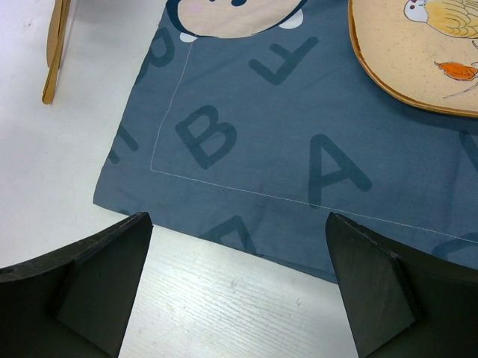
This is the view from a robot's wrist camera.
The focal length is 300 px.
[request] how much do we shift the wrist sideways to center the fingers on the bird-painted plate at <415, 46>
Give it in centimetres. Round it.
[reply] Right 14 cm
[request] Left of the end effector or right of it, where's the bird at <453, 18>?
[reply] Right
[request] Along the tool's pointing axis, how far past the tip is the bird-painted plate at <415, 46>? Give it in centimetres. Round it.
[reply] About 15 cm
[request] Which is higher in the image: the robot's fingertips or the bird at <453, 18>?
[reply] The bird at <453, 18>
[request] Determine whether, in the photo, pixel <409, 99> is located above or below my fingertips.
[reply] Above
